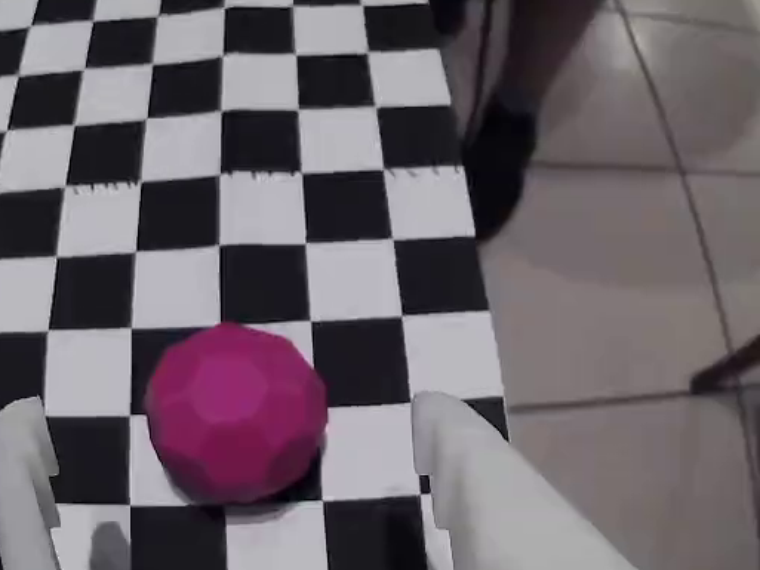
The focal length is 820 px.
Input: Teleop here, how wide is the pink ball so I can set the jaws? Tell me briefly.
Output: I'd estimate 3.3 cm.
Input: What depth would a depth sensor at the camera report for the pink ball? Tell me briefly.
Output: About 13.5 cm.
